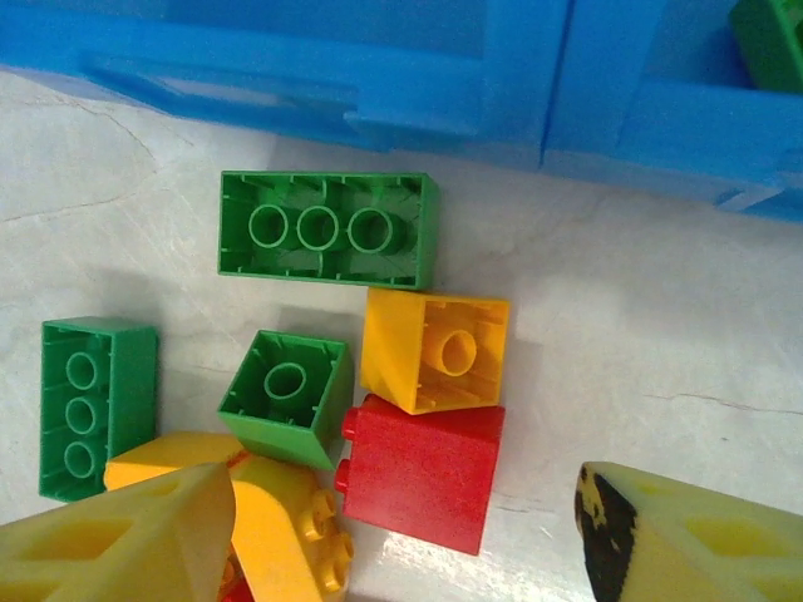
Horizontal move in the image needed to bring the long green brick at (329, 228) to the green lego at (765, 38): right.
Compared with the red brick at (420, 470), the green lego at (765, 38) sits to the right in the photo.
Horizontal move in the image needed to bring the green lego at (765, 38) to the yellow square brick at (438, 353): left.
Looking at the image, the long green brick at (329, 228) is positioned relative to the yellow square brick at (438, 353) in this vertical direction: up.
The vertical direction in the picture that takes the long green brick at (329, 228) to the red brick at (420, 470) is down.
